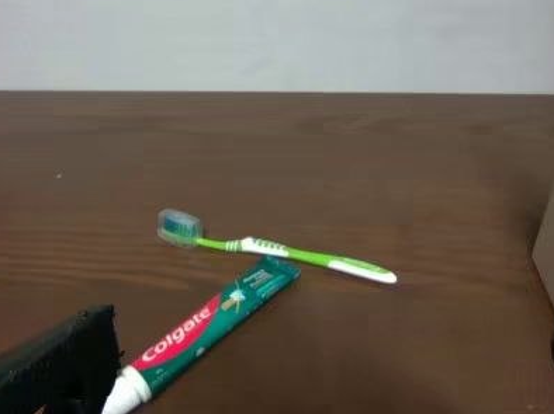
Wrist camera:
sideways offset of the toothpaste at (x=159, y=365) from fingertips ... 0.093 m left.
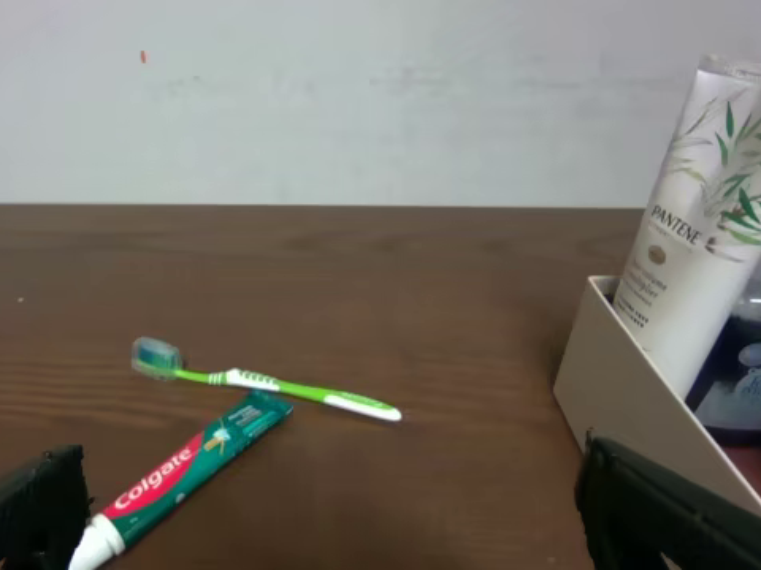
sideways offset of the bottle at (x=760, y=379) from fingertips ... 0.239 m right.
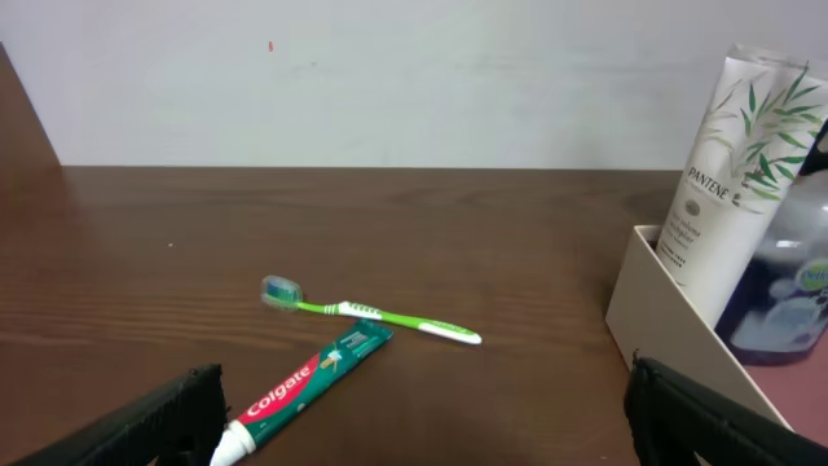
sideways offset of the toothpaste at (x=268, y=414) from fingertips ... 0.090 m left.
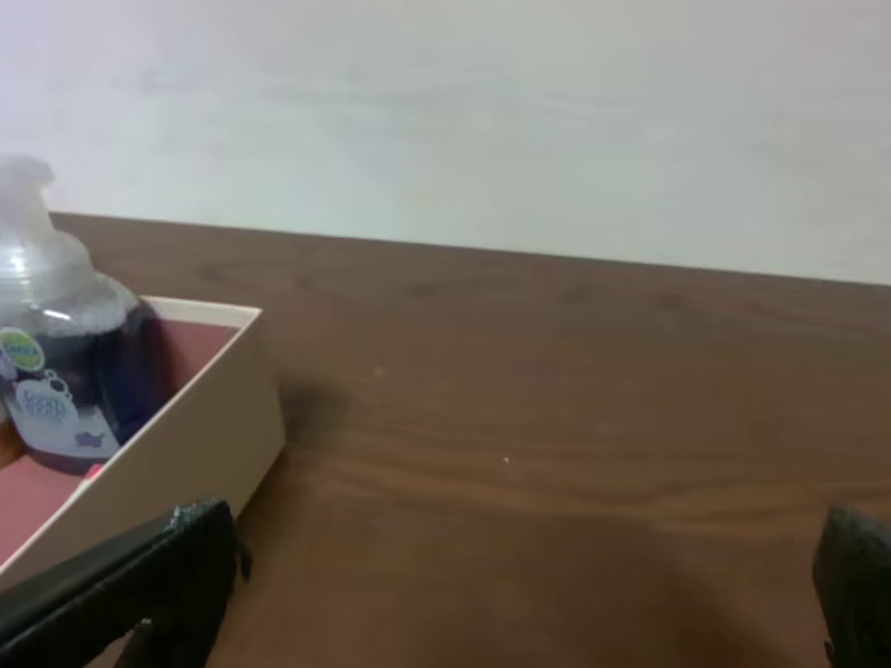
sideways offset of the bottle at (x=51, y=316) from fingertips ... 0.212 m left.
